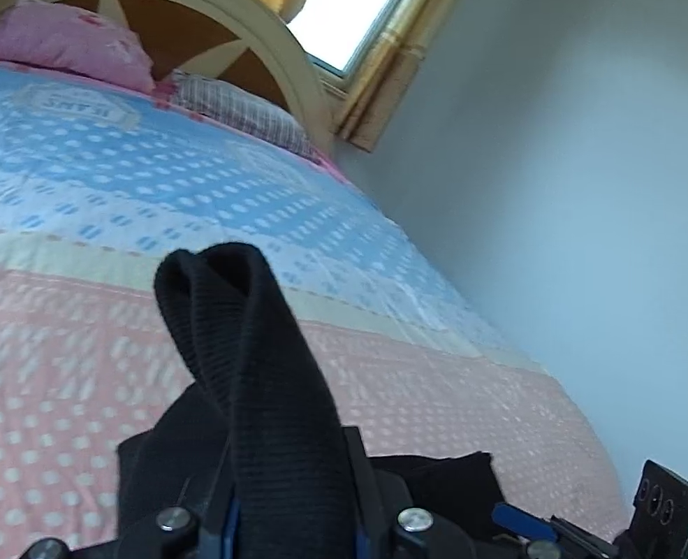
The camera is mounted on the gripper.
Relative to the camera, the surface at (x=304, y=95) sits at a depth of 188.3 centimeters.
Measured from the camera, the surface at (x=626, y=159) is 153.5 centimeters away.
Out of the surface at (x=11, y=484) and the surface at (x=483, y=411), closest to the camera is the surface at (x=11, y=484).
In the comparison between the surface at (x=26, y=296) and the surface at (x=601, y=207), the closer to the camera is the surface at (x=26, y=296).
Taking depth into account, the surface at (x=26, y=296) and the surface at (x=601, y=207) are 193.2 centimeters apart.
